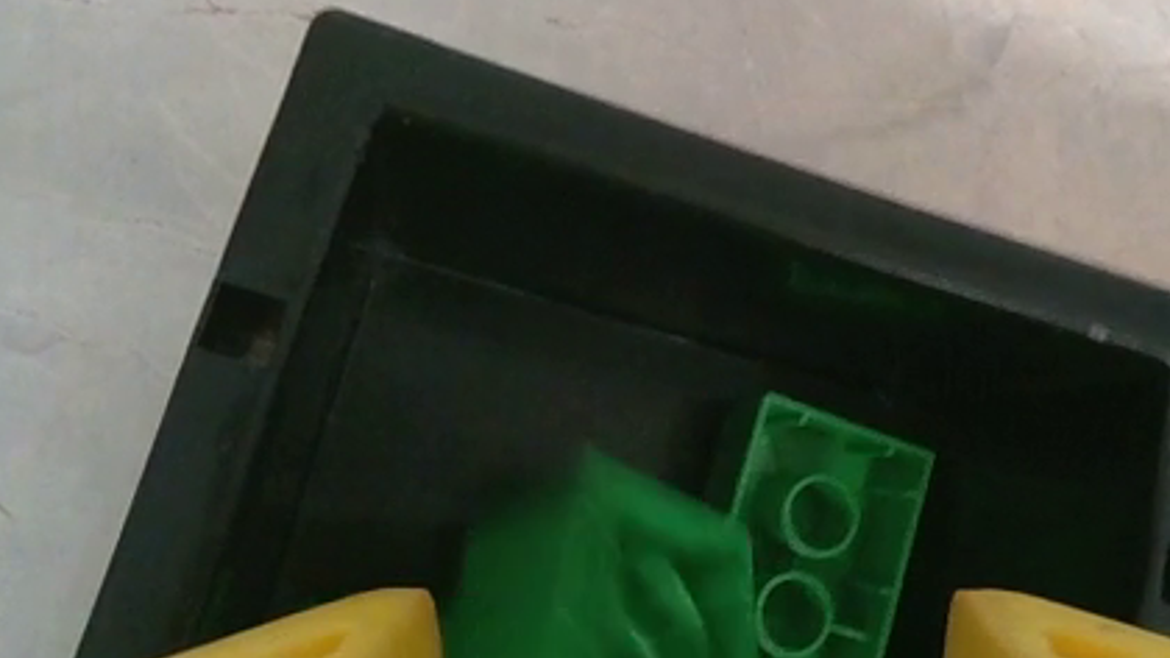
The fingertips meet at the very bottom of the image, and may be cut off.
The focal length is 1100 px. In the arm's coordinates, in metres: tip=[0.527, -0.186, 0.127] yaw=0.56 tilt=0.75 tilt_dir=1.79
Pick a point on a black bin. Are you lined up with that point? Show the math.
Black bin: at (731, 165)
Going straight down, the gripper lands at: (565, 600)
Offset right in the image ~ 0.011 m
Offset up in the image ~ 0.050 m
Image right, in the arm's axes = (cos(yaw), sin(yaw)) = (cos(0.56), sin(0.56)) = (0.847, 0.531)
Image up, in the arm's axes = (-sin(yaw), cos(yaw)) = (-0.531, 0.847)
Move = offset right * image right + offset up * image up = 0.011 * (0.847, 0.531) + 0.050 * (-0.531, 0.847) = (-0.017, 0.048) m
Goal = tip + move = (0.527, -0.186) + (-0.017, 0.048) = (0.510, -0.138) m
Distance to move = sqrt((-0.017)**2 + 0.048**2) = 0.051 m
Lined up (within 0.02 m)? 0.051 >= 0.02, so no
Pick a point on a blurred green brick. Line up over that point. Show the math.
Blurred green brick: at (605, 611)
Going straight down, the gripper lands at: (565, 600)
Offset right in the image ~ 0.006 m
Offset up in the image ~ -0.003 m
Image right, in the arm's axes = (cos(yaw), sin(yaw)) = (cos(0.56), sin(0.56)) = (0.847, 0.531)
Image up, in the arm's axes = (-sin(yaw), cos(yaw)) = (-0.531, 0.847)
Move = offset right * image right + offset up * image up = 0.006 * (0.847, 0.531) + (-0.003) * (-0.531, 0.847) = (0.007, 0.001) m
Goal = tip + move = (0.527, -0.186) + (0.007, 0.001) = (0.534, -0.185) m
Distance to move = sqrt(0.007**2 + 0.001**2) = 0.007 m
Lined up before moving (within 0.02 m)? 0.007 < 0.02, so yes
